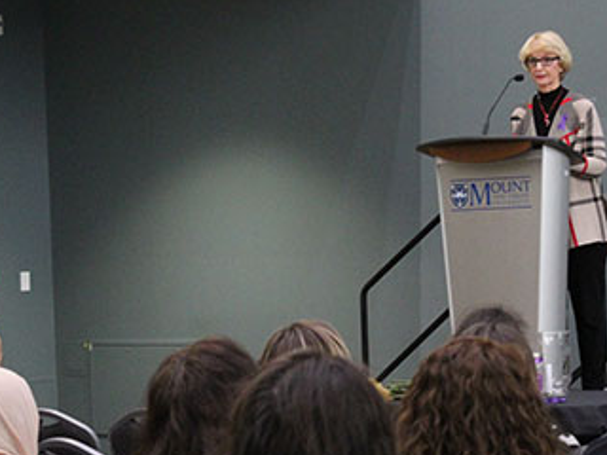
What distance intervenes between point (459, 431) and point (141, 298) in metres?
8.63

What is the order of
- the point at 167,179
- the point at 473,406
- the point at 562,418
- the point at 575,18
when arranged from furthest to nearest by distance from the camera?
the point at 167,179 > the point at 575,18 > the point at 562,418 > the point at 473,406

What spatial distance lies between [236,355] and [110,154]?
28.0 ft

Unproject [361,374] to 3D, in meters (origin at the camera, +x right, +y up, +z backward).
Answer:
(0.07, -0.18, -2.01)

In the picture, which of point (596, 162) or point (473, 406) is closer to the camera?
point (473, 406)

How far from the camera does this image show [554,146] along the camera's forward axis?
7017mm

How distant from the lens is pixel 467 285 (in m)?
7.27

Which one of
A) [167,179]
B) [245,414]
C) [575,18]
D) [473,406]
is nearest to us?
[245,414]

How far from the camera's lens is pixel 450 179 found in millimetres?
7302

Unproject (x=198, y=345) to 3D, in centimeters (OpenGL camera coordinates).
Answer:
(-21, -24, -330)

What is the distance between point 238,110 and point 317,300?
1.41 metres

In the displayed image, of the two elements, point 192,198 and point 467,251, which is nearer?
point 467,251

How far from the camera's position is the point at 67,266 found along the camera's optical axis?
1194cm

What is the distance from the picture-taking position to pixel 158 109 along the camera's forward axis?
1144 centimetres

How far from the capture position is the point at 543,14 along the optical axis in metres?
9.75

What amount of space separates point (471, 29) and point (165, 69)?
2409 millimetres

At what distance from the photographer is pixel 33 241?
11928 millimetres

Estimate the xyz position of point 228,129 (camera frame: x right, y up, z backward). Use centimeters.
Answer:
(-50, 65, -1108)

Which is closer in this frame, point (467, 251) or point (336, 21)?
point (467, 251)

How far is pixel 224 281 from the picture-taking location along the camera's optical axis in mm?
11105

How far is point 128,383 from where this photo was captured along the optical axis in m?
11.5

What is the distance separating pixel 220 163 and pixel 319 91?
0.93 metres

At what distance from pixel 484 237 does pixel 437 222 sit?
7.76ft
